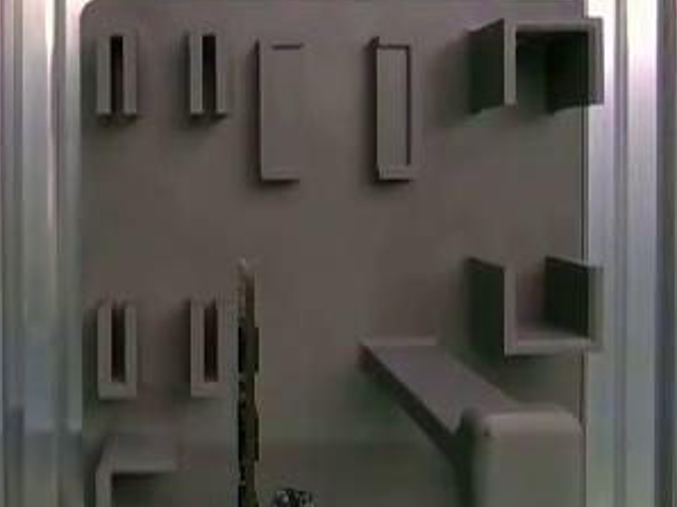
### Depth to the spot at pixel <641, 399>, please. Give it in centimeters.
41.4 cm

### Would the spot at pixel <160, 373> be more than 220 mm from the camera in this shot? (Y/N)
Y

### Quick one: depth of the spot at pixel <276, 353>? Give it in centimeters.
37.8 cm

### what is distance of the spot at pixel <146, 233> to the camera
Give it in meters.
0.364 m

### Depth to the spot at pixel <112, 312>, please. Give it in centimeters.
35.3 cm

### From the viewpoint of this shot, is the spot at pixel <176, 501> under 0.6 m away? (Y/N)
Y

